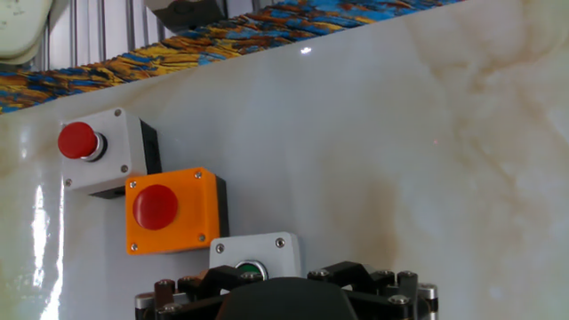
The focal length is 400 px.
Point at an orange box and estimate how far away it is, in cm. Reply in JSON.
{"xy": [176, 200], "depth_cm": 35.2}
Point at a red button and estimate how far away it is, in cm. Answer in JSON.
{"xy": [155, 208], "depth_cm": 35.2}
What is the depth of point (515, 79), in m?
0.406
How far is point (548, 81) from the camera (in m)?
0.399
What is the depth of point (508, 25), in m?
0.420
